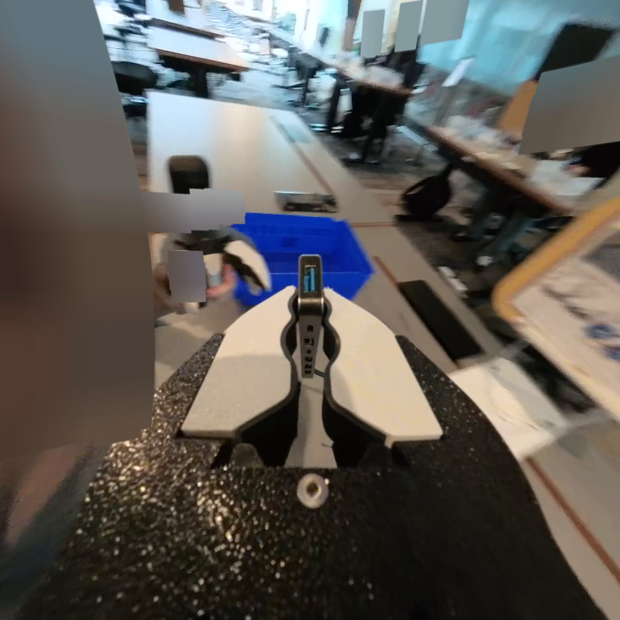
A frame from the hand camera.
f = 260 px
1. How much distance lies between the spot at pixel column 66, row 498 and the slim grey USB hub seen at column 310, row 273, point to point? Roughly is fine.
About 33cm apart.
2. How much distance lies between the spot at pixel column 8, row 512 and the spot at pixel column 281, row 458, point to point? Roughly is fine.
About 27cm apart.
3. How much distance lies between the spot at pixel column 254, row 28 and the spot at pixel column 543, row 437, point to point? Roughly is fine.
About 715cm apart.
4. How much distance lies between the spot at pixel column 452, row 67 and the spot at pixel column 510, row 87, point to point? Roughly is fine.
About 114cm apart.
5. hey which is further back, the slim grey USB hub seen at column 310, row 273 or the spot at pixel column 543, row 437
I think the spot at pixel column 543, row 437.
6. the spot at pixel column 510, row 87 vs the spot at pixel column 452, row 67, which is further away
The spot at pixel column 452, row 67 is the farther one.
